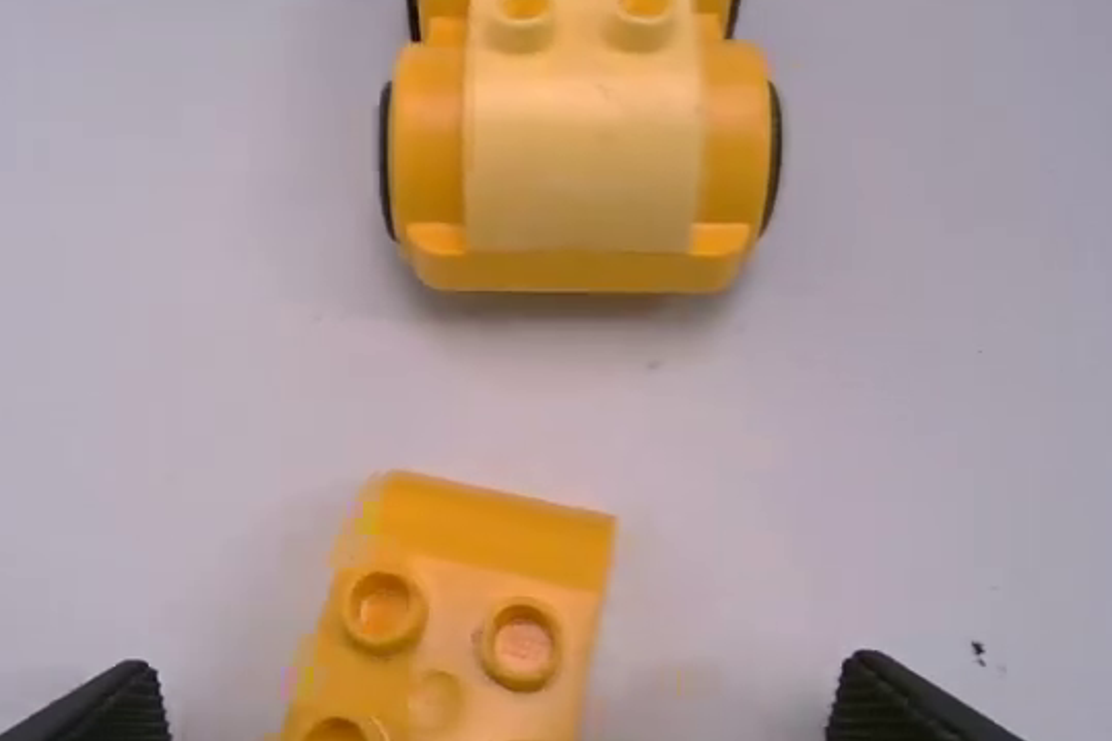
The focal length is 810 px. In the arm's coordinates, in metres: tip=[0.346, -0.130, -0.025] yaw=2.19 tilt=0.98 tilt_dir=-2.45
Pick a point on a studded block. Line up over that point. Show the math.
Studded block: at (438, 715)
Going straight down, the gripper lands at: (500, 702)
Error right in the picture ≈ -0.006 m
Error up in the picture ≈ -0.003 m
Picture right, in the arm's axes = (cos(yaw), sin(yaw)) = (cos(2.19), sin(2.19)) = (-0.580, 0.814)
Picture up, in the arm's axes = (-sin(yaw), cos(yaw)) = (-0.814, -0.580)
Move = error right × picture right + error up × picture up = -0.006 × (-0.580, 0.814) + (-0.003) × (-0.814, -0.580) = (0.006, -0.003) m
New position = tip + move = (0.346, -0.130) + (0.006, -0.003) = (0.352, -0.133) m
Distance to move = √(0.006² + (-0.003)²) = 0.007 m
Already lined up (within 0.02 m)? 0.007 < 0.02, so yes
